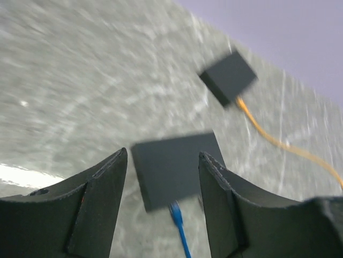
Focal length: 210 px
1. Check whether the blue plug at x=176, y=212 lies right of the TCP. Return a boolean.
True
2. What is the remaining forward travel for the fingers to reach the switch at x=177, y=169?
Approx. 3.1 inches.
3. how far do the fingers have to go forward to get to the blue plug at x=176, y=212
0.9 inches along the approach axis.
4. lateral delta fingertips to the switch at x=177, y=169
It comes to 0.6 inches right.
